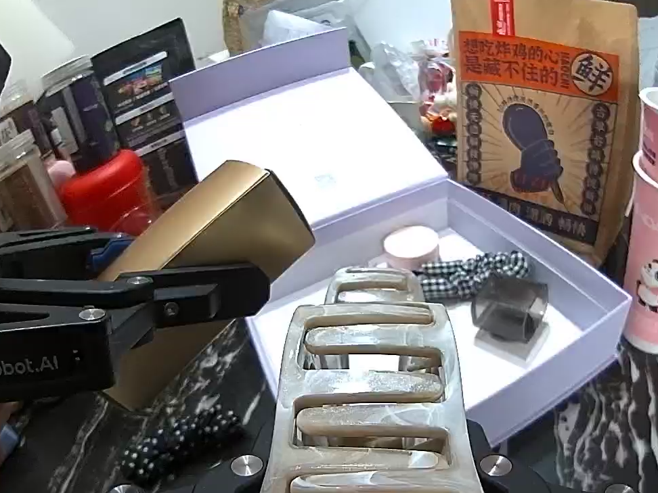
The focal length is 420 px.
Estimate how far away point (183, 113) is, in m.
0.432
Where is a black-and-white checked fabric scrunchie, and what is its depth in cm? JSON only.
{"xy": [475, 270], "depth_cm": 33.7}
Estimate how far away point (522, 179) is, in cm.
34.7
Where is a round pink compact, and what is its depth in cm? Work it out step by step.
Location: (412, 247)
Edges: (382, 248), (439, 248)
Size in the image = 439 − 382 = 57 px
Physical size ≈ 5.1 cm
Depth = focal length × physical size ÷ size in the image = 420 × 5.1 ÷ 57 = 37.6 cm
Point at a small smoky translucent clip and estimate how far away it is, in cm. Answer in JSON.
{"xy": [510, 318], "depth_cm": 27.7}
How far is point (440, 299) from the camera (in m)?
0.343
